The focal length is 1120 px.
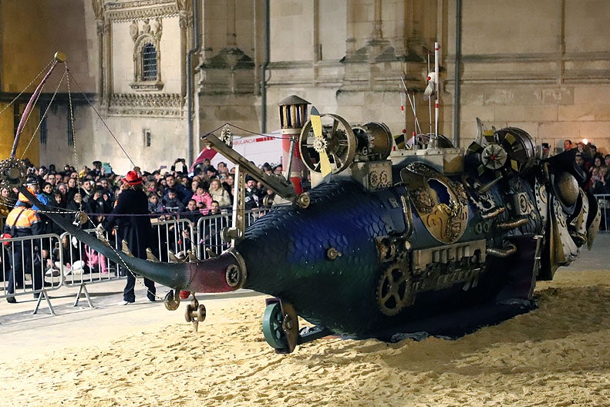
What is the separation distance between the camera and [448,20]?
82.7 ft

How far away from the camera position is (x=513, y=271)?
12393mm

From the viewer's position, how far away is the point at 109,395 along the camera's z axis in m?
10.1

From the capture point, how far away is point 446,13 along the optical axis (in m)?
25.2

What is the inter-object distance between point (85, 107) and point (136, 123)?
3.17m

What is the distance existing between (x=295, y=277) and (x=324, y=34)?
16.8 m

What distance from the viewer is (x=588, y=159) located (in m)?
21.5

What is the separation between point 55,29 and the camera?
114 ft

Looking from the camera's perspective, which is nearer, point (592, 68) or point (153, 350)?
point (153, 350)

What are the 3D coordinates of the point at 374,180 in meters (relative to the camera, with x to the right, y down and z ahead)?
(0.68, -0.22, 10.97)

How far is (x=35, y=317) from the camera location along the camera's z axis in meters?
14.1

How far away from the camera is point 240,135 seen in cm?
2719

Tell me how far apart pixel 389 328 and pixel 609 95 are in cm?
1471

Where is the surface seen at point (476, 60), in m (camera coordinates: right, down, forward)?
(3.83, -3.19, 25.02)

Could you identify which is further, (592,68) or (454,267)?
(592,68)

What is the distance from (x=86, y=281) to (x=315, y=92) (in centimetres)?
1116

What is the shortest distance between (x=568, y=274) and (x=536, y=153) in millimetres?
3207

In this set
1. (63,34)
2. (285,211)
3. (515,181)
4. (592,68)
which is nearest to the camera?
(285,211)

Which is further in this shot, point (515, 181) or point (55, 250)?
point (55, 250)

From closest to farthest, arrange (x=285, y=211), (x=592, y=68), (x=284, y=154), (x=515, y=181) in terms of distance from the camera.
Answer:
(x=285, y=211), (x=515, y=181), (x=284, y=154), (x=592, y=68)

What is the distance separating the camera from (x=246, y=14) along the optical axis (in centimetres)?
2754

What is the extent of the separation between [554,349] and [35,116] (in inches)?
1075

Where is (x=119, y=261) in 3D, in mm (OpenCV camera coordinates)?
(-1584, 498, 9596)
